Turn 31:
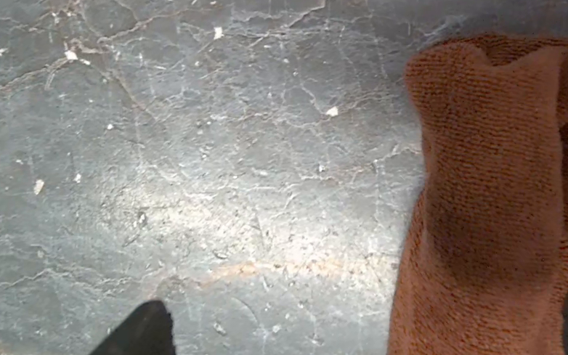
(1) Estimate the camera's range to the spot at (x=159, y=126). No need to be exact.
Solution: In this image, the depth of the spot at (x=159, y=126) is roughly 8 inches.
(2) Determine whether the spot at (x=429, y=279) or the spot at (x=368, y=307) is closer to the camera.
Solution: Of the spot at (x=429, y=279) and the spot at (x=368, y=307), the one in front from the camera's view is the spot at (x=429, y=279).
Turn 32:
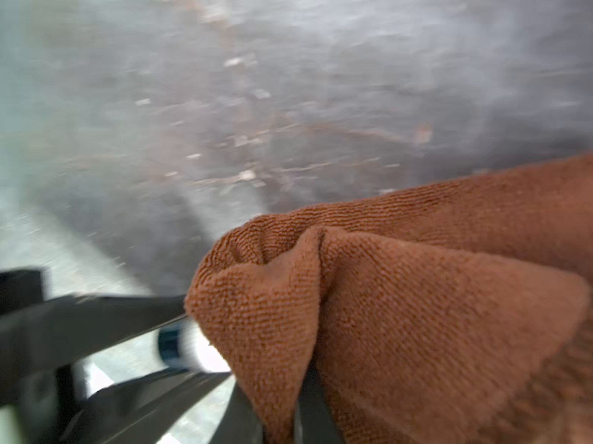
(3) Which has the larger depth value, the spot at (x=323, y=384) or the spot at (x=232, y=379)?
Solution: For the spot at (x=323, y=384) versus the spot at (x=232, y=379), the deeper object is the spot at (x=232, y=379).
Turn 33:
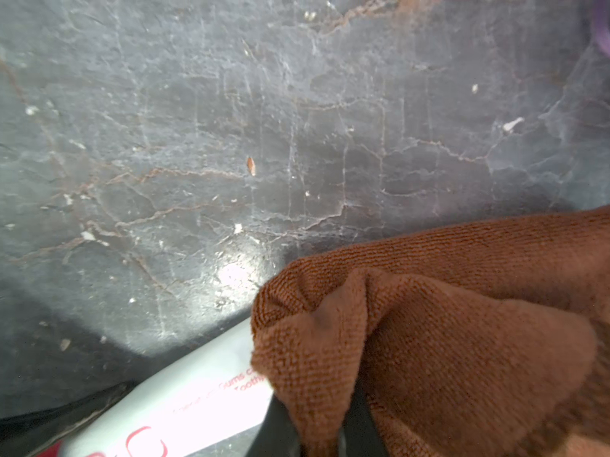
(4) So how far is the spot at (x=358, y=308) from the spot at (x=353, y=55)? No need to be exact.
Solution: As the crow flies, the spot at (x=358, y=308) to the spot at (x=353, y=55) is 3 inches.
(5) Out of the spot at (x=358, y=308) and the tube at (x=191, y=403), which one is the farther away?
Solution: Comparing the spot at (x=358, y=308) with the tube at (x=191, y=403), the object at greater depth is the tube at (x=191, y=403).
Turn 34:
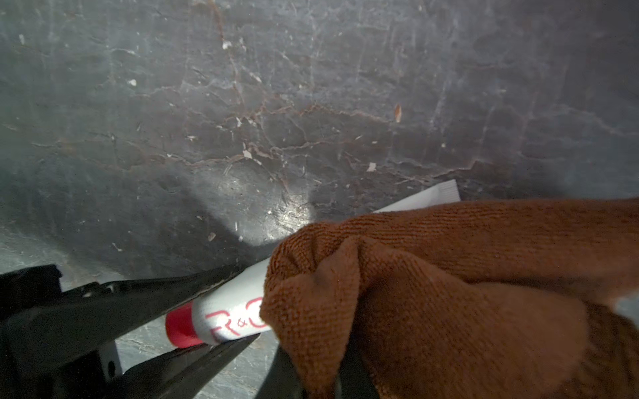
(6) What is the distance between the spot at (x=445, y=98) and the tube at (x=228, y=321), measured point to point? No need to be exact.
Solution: The distance of the spot at (x=445, y=98) from the tube at (x=228, y=321) is about 5 inches.
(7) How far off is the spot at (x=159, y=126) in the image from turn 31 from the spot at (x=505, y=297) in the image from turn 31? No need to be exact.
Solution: The real-world distance between the spot at (x=505, y=297) in the image from turn 31 and the spot at (x=159, y=126) in the image from turn 31 is approximately 6 inches.
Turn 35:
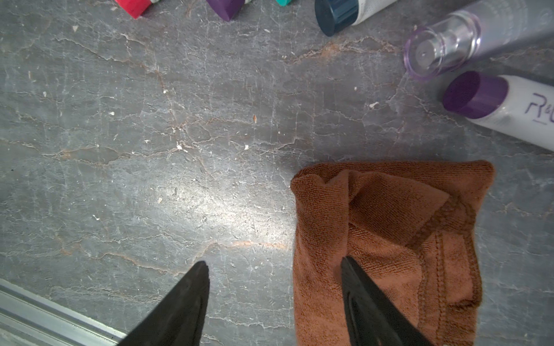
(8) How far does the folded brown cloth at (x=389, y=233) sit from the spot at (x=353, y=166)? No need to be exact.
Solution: Measured in 3D, the distance from the spot at (x=353, y=166) to the folded brown cloth at (x=389, y=233) is 2 inches.
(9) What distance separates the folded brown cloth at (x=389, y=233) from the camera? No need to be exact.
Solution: Relative to the camera, the folded brown cloth at (x=389, y=233) sits at a depth of 5 inches.
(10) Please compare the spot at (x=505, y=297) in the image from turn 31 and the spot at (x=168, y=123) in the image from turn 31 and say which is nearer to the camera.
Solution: Checking the spot at (x=505, y=297) in the image from turn 31 against the spot at (x=168, y=123) in the image from turn 31, the one with less depth is the spot at (x=505, y=297) in the image from turn 31.
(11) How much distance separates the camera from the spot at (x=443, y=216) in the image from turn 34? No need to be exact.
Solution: The depth of the spot at (x=443, y=216) in the image from turn 34 is 4 inches.
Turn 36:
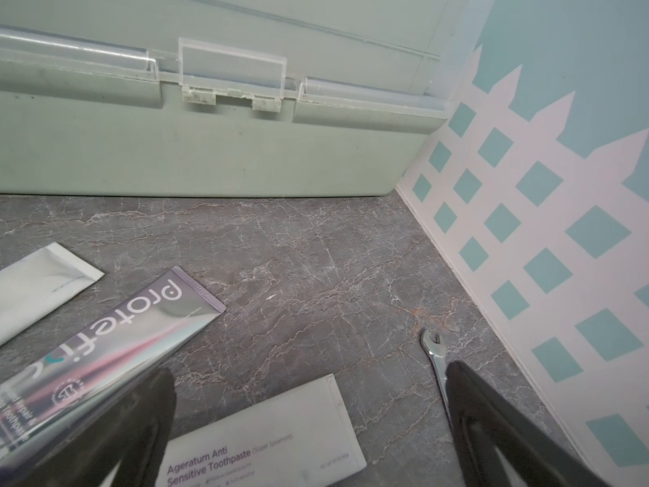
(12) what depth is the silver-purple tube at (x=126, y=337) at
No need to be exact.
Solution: In camera coordinates, the silver-purple tube at (x=126, y=337) has a depth of 6 inches.
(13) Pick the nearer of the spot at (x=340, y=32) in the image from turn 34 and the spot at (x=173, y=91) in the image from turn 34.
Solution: Between the spot at (x=340, y=32) in the image from turn 34 and the spot at (x=173, y=91) in the image from turn 34, the one closer to the camera is the spot at (x=340, y=32) in the image from turn 34.
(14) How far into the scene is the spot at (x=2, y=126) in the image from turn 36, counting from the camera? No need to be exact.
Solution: The range from the camera to the spot at (x=2, y=126) in the image from turn 36 is 7 inches.
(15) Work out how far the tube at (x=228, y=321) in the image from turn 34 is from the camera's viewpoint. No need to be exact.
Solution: The distance from the camera to the tube at (x=228, y=321) in the image from turn 34 comes out to 4 inches.
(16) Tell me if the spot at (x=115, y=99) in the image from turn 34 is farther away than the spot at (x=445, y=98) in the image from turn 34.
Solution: Yes
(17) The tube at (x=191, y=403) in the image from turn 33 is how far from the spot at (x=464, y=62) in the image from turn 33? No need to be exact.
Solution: The direct distance between the spot at (x=464, y=62) in the image from turn 33 and the tube at (x=191, y=403) in the image from turn 33 works out to 6 inches.
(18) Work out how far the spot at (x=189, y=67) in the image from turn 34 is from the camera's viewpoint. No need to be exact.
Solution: Measured from the camera, the spot at (x=189, y=67) in the image from turn 34 is 4 inches away.
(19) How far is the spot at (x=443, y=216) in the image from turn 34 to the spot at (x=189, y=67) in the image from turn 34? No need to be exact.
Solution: The Euclidean distance from the spot at (x=443, y=216) in the image from turn 34 to the spot at (x=189, y=67) in the image from turn 34 measures 5 inches.
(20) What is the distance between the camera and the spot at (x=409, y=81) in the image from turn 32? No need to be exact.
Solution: The spot at (x=409, y=81) in the image from turn 32 is at a depth of 4 inches.
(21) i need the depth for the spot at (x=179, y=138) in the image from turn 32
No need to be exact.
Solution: Along the camera's viewing axis, the spot at (x=179, y=138) in the image from turn 32 is 5 inches out.
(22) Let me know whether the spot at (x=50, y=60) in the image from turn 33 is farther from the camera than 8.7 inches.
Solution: No
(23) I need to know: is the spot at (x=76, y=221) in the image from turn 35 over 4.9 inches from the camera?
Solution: Yes
